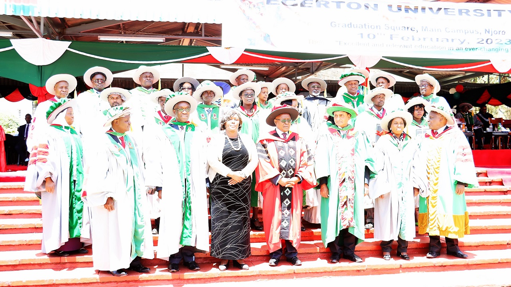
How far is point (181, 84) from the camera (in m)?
6.23
